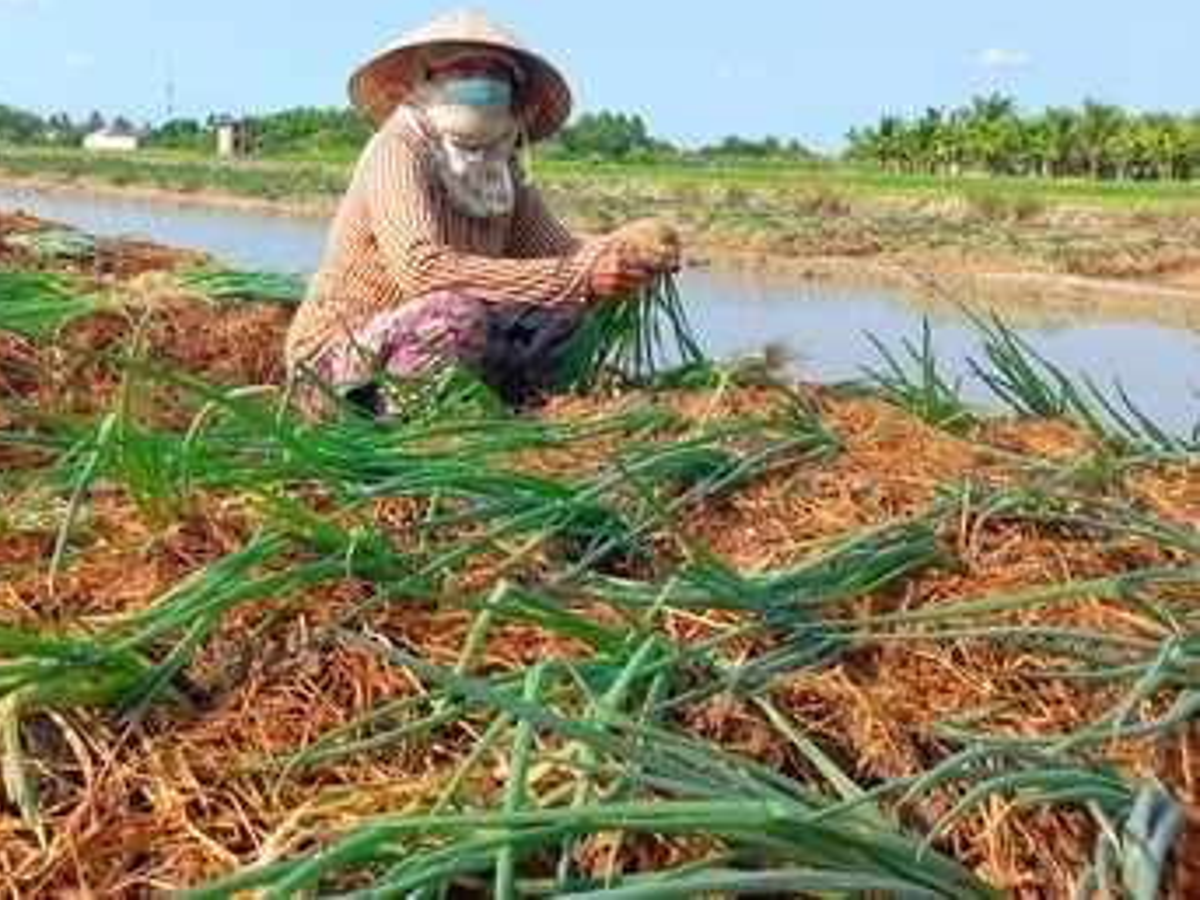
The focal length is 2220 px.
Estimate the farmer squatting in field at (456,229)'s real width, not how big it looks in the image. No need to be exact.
Around 0.8 m, I'd say.
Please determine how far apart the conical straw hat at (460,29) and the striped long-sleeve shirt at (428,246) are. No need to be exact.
Estimated: 0.5 m.
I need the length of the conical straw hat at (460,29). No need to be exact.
around 0.4 m
